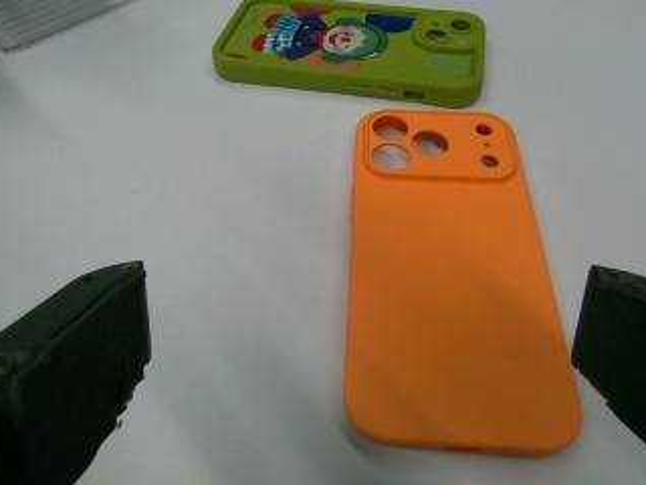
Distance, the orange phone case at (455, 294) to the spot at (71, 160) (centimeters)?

It comes to 19.7 cm.

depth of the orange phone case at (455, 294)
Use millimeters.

It's 160 mm away.

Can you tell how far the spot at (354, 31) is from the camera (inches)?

10.2 in, roughly.

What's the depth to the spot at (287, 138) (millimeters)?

I'd estimate 225 mm.

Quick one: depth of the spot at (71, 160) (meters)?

Roughly 0.222 m.

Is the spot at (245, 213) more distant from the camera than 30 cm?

no

